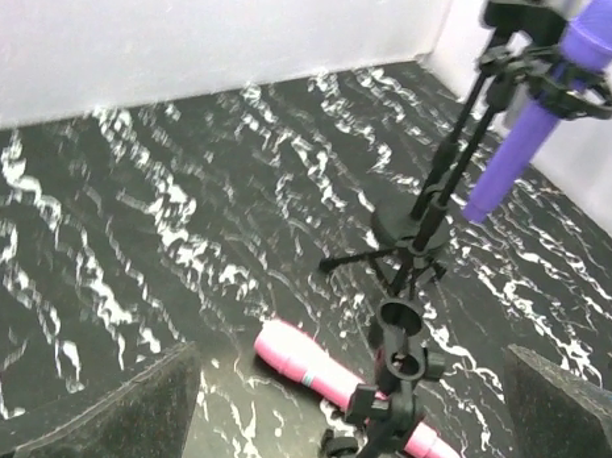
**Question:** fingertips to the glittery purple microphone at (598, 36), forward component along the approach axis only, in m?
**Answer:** About 0.33 m along the axis.

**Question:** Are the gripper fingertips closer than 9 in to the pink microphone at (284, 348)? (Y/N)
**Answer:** N

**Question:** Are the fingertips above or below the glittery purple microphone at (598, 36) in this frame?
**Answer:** In the frame, the fingertips are below the glittery purple microphone at (598, 36).

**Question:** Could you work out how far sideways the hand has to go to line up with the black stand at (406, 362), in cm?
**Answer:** My estimate is 3 cm right.

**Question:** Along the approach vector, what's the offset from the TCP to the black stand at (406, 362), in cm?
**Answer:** Still 6 cm.

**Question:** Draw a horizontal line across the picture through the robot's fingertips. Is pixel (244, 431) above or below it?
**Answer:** In the picture, pixel (244, 431) is below the robot's fingertips.

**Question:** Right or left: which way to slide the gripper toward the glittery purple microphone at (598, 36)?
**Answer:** Pretty sure it's right.

